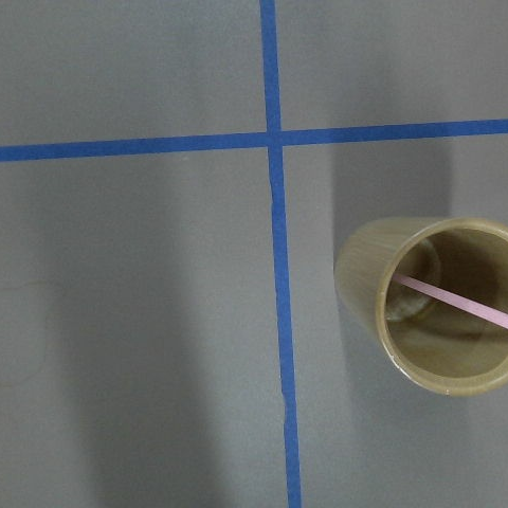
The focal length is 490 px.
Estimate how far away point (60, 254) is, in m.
0.34
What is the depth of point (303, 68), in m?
0.33
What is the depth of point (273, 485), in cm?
35.9
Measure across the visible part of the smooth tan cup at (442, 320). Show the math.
Actual size ~ 7.8 cm
Endpoints: (442, 219), (442, 393)
Size in pixels = 393 - 219 = 174 px
